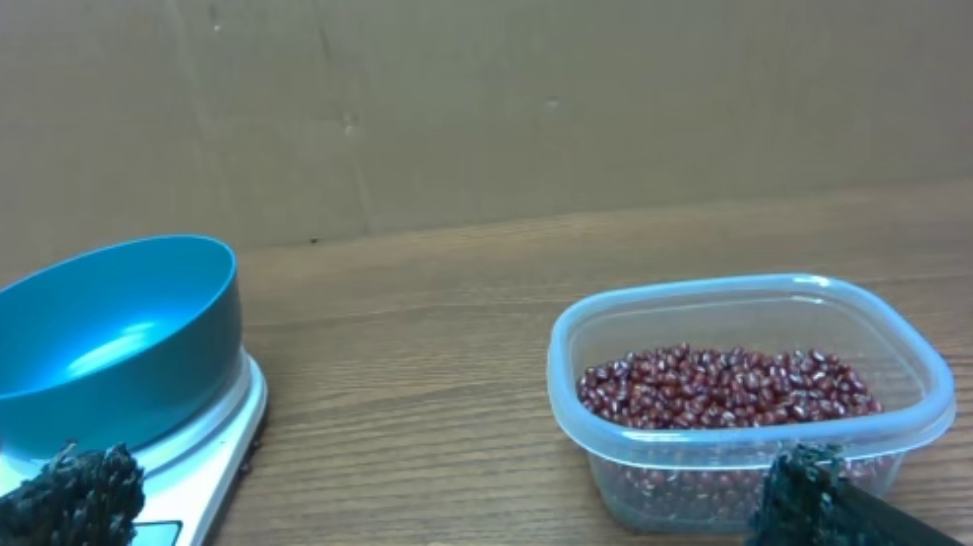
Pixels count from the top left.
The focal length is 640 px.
**Sideways direction to move the gripper toward the blue bowl @ (101, 343)?**
left

**The blue bowl @ (101, 343) remains still. In the picture, must the white scale @ (194, 460) travel down or up to get to it?**
up

**Looking at this shot, is the white scale @ (194, 460) on the left side of the fingertips?**
yes

**Would the fingertips stop short of being level with the blue bowl @ (101, 343) if the gripper moved 10 centimeters the way it points?**
yes

